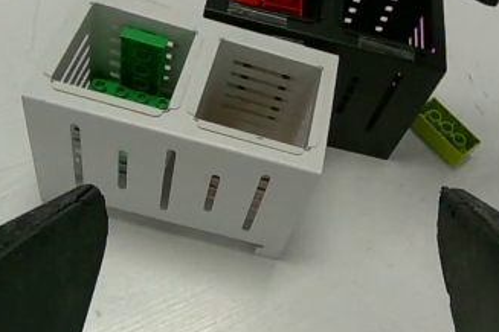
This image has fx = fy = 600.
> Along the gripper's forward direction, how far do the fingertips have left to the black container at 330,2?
Counting only the direction the gripper points, the black container at 330,2 is ahead of the jaw tips by 29.7cm.
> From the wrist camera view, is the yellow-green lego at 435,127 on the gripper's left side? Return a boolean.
False
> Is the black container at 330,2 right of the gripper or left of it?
With the gripper as reference, the black container at 330,2 sits to the right.
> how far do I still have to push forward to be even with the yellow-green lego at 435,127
For the fingertips to be even with the yellow-green lego at 435,127, the arm must advance 28.6cm.
